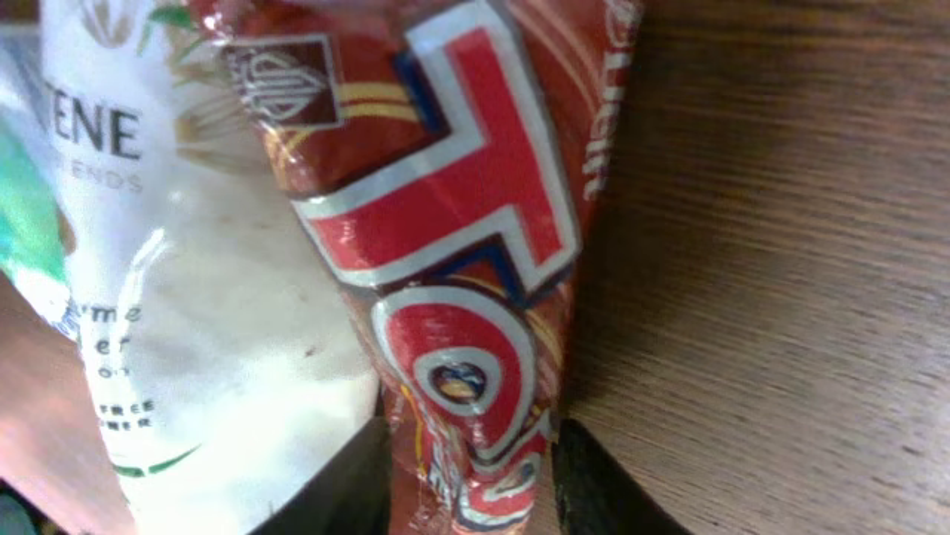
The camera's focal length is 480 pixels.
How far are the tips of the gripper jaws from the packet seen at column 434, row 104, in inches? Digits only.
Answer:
2.7
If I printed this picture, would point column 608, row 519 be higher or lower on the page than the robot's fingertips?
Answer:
lower
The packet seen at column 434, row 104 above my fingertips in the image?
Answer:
yes
